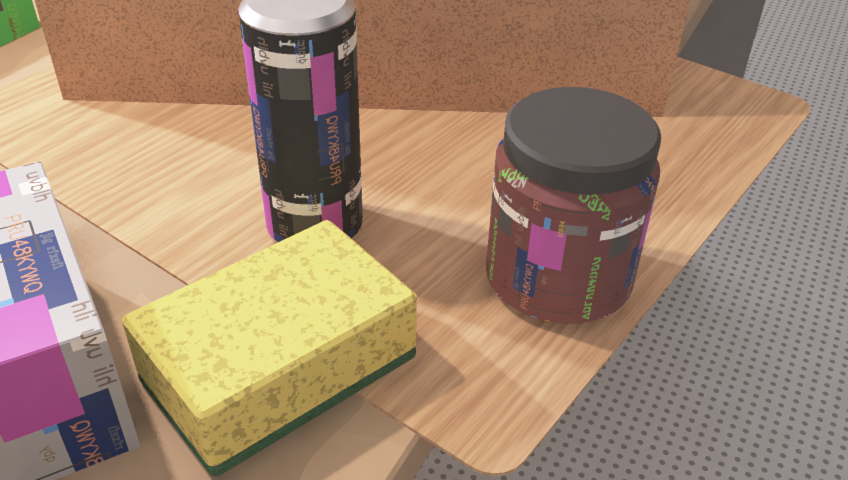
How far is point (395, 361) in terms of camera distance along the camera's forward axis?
39.5 centimetres

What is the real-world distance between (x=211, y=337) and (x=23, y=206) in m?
0.10

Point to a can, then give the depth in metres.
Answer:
[305,112], 0.400 metres

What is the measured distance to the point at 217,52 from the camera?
1.802 feet

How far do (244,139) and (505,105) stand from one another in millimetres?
171

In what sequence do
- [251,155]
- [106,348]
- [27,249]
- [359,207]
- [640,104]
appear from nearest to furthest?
[106,348] < [27,249] < [359,207] < [251,155] < [640,104]

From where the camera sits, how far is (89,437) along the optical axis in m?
0.35

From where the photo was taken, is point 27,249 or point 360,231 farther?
point 360,231

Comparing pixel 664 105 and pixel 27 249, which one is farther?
pixel 664 105

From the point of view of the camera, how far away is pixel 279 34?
1.229ft

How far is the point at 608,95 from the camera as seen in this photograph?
40.7cm

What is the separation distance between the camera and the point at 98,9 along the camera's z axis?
0.53m

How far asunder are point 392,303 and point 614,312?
123mm

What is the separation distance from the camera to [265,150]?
0.42m

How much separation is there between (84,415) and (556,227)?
0.21 metres

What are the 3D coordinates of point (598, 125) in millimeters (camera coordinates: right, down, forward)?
(78, -51, 387)

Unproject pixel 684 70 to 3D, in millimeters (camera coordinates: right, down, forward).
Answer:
(188, -122, 622)

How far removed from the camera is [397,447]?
36.8 cm
